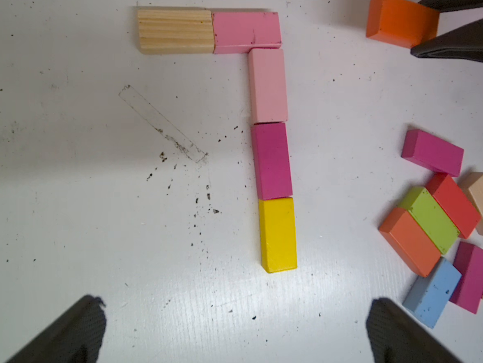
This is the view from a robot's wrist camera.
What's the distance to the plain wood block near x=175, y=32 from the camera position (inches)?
approximately 8.8 inches
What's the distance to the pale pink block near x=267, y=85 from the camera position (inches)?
approximately 9.4 inches
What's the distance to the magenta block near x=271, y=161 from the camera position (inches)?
approximately 9.4 inches
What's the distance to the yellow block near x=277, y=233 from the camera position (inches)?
approximately 9.3 inches
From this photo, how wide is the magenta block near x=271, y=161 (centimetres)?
approximately 3.1 centimetres
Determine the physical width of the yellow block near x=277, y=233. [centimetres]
approximately 3.1 centimetres
